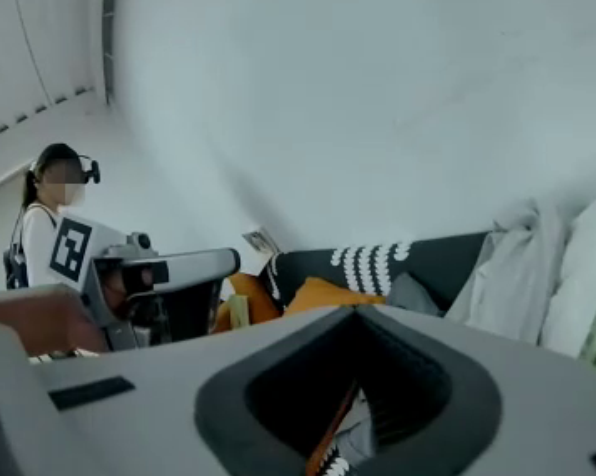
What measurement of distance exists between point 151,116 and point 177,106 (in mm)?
488

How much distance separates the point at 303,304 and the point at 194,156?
3.287 ft

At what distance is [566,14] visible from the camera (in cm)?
15.0

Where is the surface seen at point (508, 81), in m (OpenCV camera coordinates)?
(0.374, -0.279, 0.294)

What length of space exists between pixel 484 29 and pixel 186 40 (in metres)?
1.12

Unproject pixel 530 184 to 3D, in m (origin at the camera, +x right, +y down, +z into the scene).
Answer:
(0.471, -0.092, 0.369)

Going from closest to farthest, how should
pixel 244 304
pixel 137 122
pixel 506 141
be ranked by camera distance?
pixel 506 141, pixel 244 304, pixel 137 122

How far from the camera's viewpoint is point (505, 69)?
0.28 meters

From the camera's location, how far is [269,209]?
111.3 cm

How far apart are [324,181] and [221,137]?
22.84 inches

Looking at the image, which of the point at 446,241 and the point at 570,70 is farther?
the point at 446,241

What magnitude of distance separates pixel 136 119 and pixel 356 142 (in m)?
1.98

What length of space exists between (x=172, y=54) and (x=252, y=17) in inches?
25.55

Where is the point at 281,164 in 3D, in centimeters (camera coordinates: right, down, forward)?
(-6.6, -26.0, 89.0)

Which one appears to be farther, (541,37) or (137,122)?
(137,122)

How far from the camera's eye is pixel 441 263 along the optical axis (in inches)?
21.37

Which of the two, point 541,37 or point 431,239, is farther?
point 431,239

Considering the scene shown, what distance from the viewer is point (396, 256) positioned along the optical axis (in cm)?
64.8

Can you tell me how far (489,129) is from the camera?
37.1cm

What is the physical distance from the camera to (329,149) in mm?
697

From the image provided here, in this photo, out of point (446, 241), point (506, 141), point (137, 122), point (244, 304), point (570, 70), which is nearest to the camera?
point (570, 70)

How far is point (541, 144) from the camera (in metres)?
0.31

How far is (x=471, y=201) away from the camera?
0.49 metres
